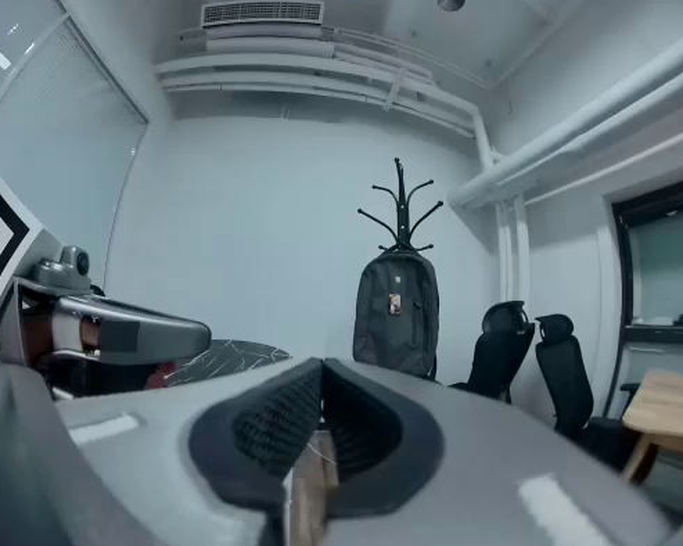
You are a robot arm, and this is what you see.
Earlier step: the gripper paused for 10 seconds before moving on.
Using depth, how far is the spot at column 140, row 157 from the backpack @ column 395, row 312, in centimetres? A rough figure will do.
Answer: 213
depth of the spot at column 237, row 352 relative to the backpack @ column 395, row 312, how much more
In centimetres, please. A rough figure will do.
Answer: 42
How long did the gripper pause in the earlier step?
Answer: 10 seconds
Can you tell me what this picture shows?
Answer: A gripper with dark textured fingers is in the foreground of a white-walled room, with a dark bag hanging on a coat rack, black office chairs and pipes along the walls and ceiling.
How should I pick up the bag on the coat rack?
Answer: Hold it by its top handle or straps and lift it clear of the hook while keeping the rack steady.
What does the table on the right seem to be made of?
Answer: It seems to be made of light-coloured wood.
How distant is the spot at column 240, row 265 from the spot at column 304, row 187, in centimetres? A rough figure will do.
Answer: 77
